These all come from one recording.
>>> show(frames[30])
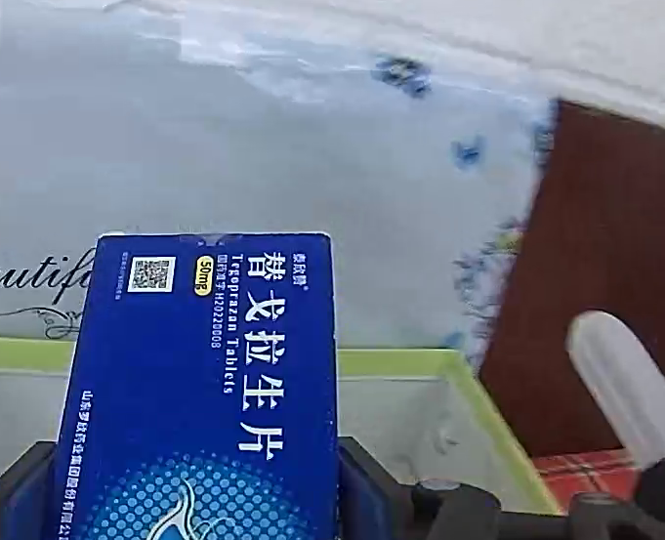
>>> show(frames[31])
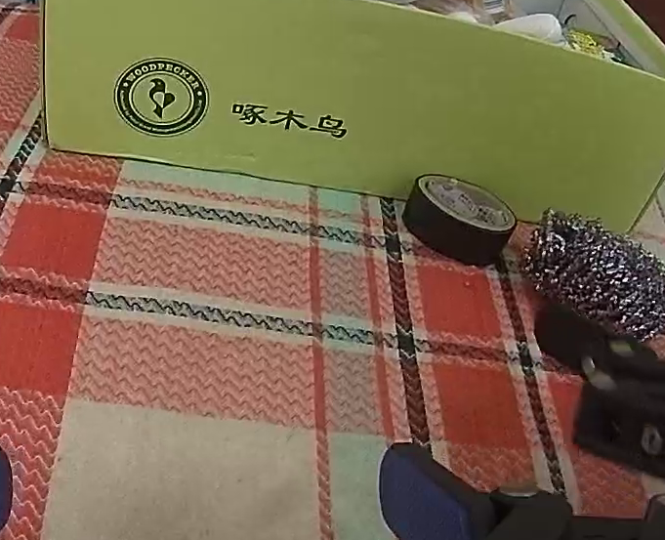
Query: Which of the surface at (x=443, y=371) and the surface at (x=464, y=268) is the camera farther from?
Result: the surface at (x=464, y=268)
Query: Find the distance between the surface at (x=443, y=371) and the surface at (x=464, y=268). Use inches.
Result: 2.3 in
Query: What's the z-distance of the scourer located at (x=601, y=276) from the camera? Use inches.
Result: 10.9 in
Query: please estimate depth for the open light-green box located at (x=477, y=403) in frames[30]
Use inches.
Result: 15.5 in
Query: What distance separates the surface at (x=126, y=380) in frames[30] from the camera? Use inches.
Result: 5.3 in
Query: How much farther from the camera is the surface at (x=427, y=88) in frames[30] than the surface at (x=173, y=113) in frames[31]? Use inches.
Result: 2.8 in
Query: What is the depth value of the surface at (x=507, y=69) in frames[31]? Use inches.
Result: 10.7 in
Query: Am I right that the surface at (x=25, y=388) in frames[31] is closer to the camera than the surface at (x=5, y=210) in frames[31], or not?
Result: yes
